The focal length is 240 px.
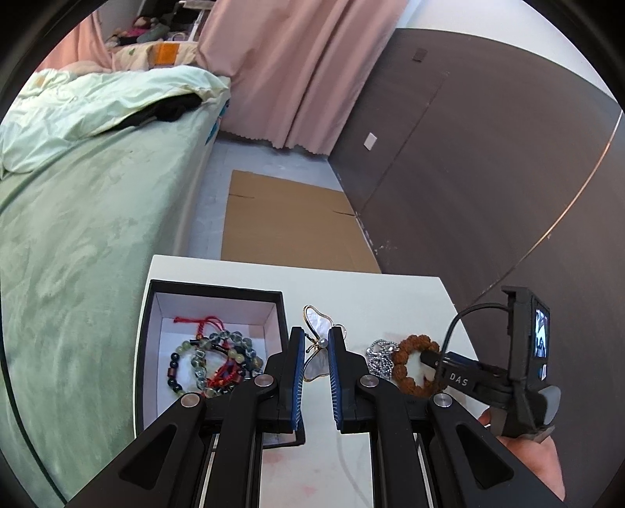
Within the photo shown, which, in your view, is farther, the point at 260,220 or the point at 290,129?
the point at 290,129

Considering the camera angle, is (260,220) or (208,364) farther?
(260,220)

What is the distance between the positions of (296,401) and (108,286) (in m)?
0.23

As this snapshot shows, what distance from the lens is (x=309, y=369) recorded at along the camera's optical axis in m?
0.12

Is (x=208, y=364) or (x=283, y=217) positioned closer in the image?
(x=208, y=364)

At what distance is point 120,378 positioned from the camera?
0.14 m

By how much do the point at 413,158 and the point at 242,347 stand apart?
1022mm

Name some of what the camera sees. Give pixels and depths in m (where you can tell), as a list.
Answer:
- rumpled pale quilt (97, 101)
- bed (97, 203)
- small white table (371, 293): 0.308 m

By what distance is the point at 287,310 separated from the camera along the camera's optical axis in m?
0.25

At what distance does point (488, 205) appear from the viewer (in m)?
0.59

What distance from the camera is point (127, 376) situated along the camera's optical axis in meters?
0.15

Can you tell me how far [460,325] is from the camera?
0.33 meters

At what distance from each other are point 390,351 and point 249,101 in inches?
58.07

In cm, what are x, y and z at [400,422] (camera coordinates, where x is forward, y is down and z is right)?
(5.4, 4.2, 2.4)

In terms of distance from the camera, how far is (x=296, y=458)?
0.15 metres

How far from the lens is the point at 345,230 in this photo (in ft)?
3.81

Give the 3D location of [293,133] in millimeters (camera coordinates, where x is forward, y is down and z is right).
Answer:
(1365, -895, -135)

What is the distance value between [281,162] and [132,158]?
1.19 m
